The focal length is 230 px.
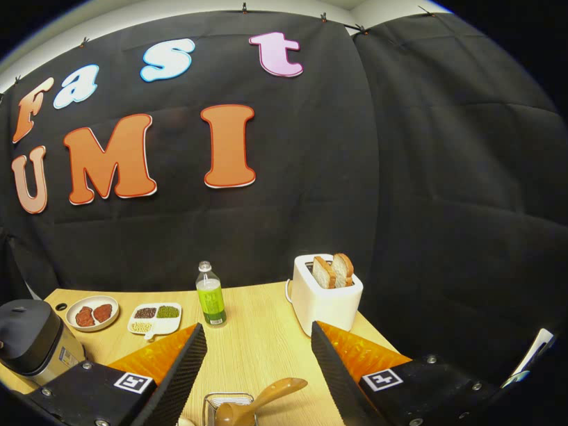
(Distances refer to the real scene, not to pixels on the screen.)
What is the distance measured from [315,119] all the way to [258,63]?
12.37 inches

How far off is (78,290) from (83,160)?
60.3 centimetres

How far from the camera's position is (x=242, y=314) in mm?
553

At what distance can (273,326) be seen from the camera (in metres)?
0.501

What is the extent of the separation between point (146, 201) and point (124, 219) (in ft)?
0.358

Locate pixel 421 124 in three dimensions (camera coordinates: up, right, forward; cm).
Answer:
(34.1, 47.0, 58.6)

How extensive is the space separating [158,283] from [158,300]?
8.9 cm

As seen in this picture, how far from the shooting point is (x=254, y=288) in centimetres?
70.2

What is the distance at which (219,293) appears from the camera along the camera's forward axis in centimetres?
48.3

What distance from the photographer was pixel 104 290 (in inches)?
23.99

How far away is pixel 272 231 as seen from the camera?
740mm

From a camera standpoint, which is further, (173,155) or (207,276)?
(173,155)

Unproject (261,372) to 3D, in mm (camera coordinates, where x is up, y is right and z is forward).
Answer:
(-363, -34, 338)

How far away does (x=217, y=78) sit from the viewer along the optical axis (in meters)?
0.593

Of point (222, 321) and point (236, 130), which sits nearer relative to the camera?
point (222, 321)

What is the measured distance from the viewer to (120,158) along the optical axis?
55.2 centimetres

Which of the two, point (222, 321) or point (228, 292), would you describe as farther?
point (228, 292)
